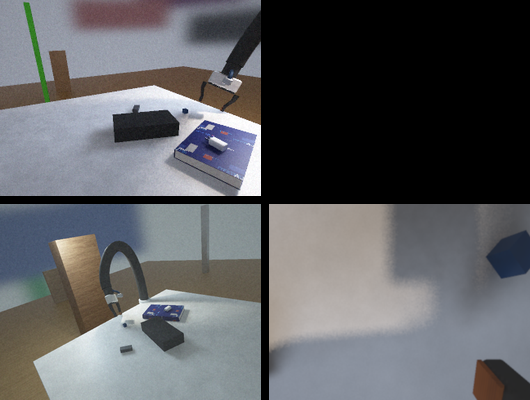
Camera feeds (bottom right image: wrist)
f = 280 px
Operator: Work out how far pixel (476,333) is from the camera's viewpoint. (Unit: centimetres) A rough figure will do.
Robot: 17 centimetres
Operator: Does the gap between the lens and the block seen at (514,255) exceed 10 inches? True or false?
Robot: false
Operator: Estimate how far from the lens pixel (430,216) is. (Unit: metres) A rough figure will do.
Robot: 0.16 metres
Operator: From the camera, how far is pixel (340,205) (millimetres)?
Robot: 141 millimetres
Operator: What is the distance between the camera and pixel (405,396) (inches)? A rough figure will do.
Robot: 6 inches
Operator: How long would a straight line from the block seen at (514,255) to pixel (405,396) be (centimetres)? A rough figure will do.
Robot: 10 centimetres
